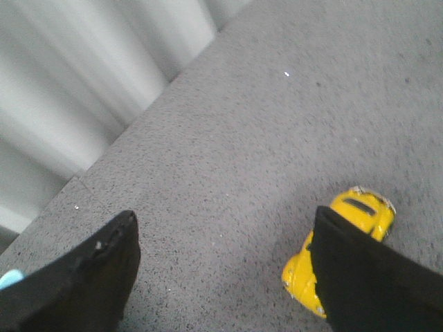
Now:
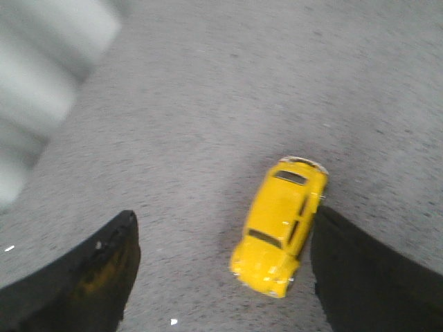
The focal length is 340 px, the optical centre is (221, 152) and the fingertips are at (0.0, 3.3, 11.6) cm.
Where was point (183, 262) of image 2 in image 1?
[234, 260]
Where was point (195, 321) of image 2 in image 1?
[235, 317]
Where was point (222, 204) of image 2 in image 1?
[282, 217]
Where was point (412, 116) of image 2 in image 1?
out of view
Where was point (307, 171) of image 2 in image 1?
[376, 205]
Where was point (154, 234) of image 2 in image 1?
[210, 228]
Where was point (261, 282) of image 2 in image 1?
[310, 298]
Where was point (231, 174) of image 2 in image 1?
[296, 192]
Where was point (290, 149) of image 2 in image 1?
[360, 182]
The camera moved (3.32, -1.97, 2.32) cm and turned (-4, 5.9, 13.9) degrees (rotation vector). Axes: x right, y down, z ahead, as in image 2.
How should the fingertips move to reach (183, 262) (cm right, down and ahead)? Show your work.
Match in image 1: (234, 260)
Lens distortion: small
Without the rotation = (234, 260) rotated by (4, -5.9, -13.9) degrees = (222, 232)
Shift in x = 222 - 183 = 39 px
Pixels from centre = 222 - 221 = 1 px
Depth = (focal length * move right - pixels from centre * move ahead) / shift = (340 * 3.32 - 1 * 2.32) / 39 = (1128.8 - 2.32) / 39 = 1126.48 / 39 = 28.9 cm
Right of the camera = (x - centre x) * depth / focal length = (183 - 221) * 28.9 / 340 = -3.2 cm
Down from the camera = (y - centre y) * depth / focal length = (262 - 152) * 28.9 / 340 = 9.3 cm
From the fingertips = (right, down, depth) - fingertips = (-3.2, 9.3, 28.9) - (0.0, 3.3, 11.6) = (-3.2, 6.0, 17.3) cm
Between the fingers? no
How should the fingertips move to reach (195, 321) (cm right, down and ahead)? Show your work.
Match in image 1: (235, 317)
Lens distortion: small
Without the rotation = (235, 317) rotated by (4, -5.9, -13.9) degrees = (236, 284)
Shift in x = 236 - 195 = 41 px
Pixels from centre = 236 - 221 = 15 px
Depth = (focal length * move right - pixels from centre * move ahead) / shift = (340 * 3.32 - 15 * 2.32) / 41 = (1128.8 - 34.8) / 41 = 1094 / 41 = 26.7 cm
Right of the camera = (x - centre x) * depth / focal length = (195 - 221) * 26.7 / 340 = -2.0 cm
Down from the camera = (y - centre y) * depth / focal length = (321 - 152) * 26.7 / 340 = 13.3 cm
From the fingertips = (right, down, depth) - fingertips = (-2.0, 13.3, 26.7) - (0.0, 3.3, 11.6) = (-2.0, 10.0, 15.1) cm
Between the fingers? no
